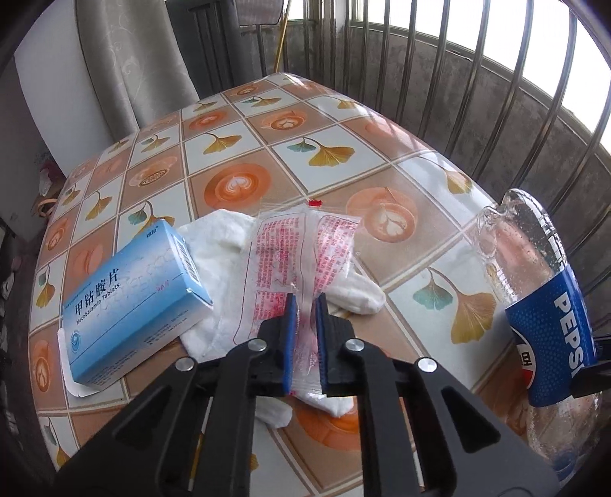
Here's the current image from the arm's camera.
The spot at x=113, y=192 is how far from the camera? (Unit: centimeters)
23.3 centimeters.

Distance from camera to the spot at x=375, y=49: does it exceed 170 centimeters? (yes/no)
No.

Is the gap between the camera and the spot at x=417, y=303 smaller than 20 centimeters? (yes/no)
Yes.

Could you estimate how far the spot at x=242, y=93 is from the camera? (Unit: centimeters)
38.9 centimeters.

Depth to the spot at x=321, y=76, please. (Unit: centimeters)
130.7 centimeters.

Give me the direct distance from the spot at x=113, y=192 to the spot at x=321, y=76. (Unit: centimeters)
156.0 centimeters.

